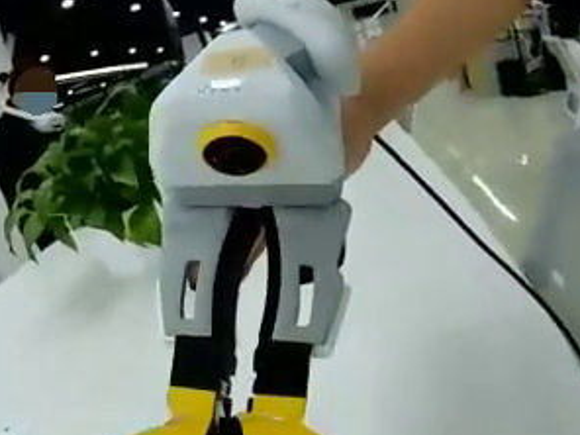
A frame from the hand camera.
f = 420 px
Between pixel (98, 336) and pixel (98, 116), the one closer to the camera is pixel (98, 336).
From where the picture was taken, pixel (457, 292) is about seventeen inches away.
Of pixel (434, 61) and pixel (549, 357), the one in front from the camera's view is pixel (434, 61).
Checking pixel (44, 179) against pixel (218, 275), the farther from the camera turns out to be pixel (44, 179).
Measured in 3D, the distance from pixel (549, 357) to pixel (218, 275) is twelve inches.
